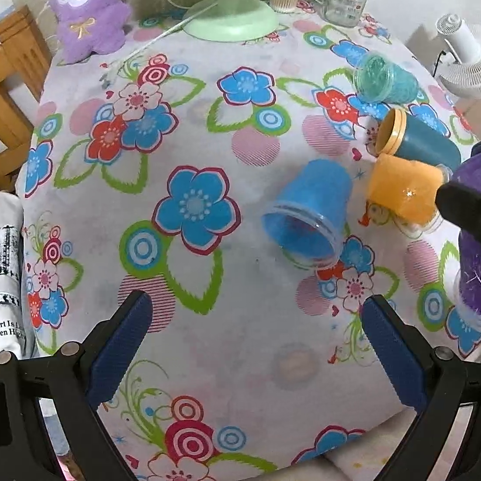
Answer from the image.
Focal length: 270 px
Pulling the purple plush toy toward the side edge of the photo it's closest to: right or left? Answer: left
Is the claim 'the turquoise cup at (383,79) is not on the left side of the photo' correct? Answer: yes
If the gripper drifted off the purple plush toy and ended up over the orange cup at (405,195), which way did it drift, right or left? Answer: right
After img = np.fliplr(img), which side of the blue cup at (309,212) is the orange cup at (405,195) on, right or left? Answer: left
